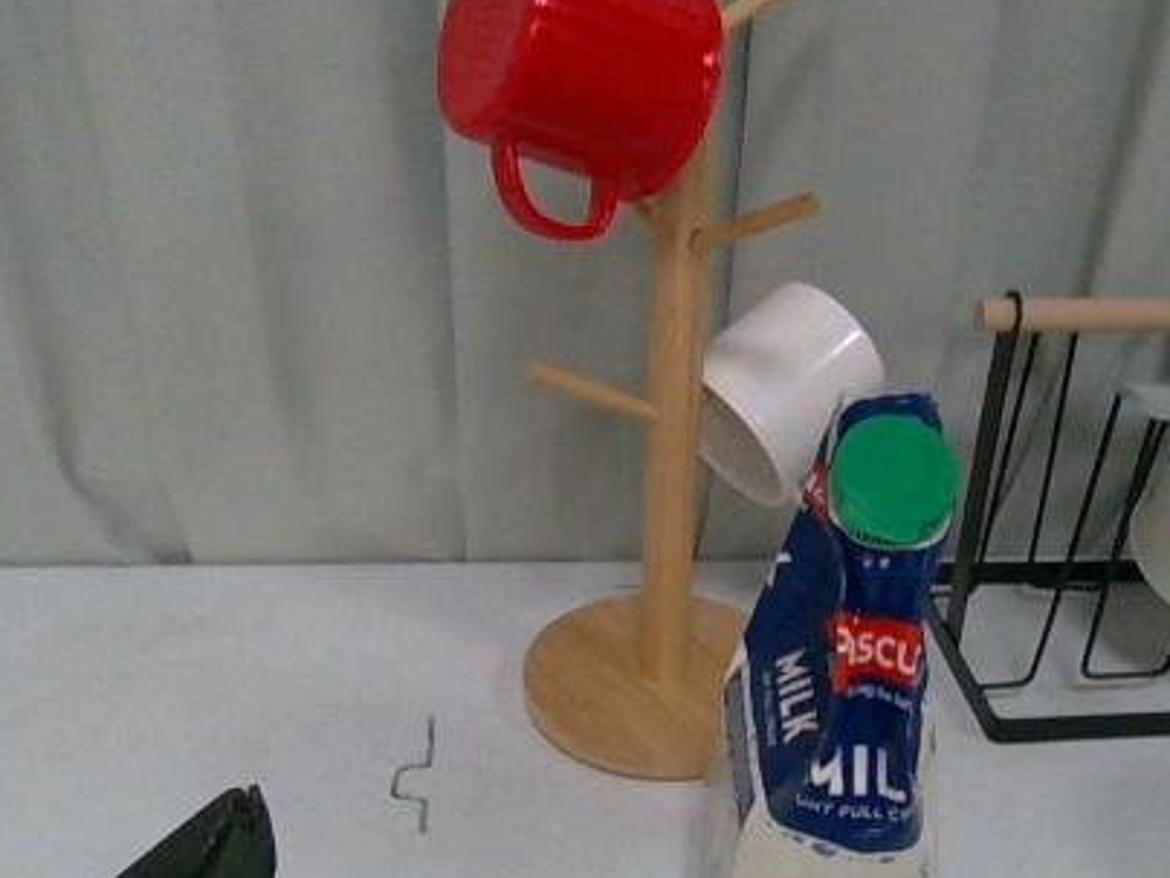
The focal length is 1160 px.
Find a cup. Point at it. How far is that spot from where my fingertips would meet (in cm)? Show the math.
Where the fingertips would meet: at (718, 801), depth ~ 10.2 cm
Cup: at (580, 59), depth ~ 33.5 cm
Forward = object depth - fingertip depth = 33.5 - 10.2 = 23.3 cm
Right of the fingertips ~ -1.9 cm
Down from the fingertips ~ -16.6 cm
Total distance = sqrt(forward**2 + right**2 + down**2) = sqrt(23.3**2 + (-1.9)**2 + (-16.6)**2) = 28.7 cm
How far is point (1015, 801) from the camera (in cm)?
47.7
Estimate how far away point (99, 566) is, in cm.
62.0
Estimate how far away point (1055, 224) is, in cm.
52.1
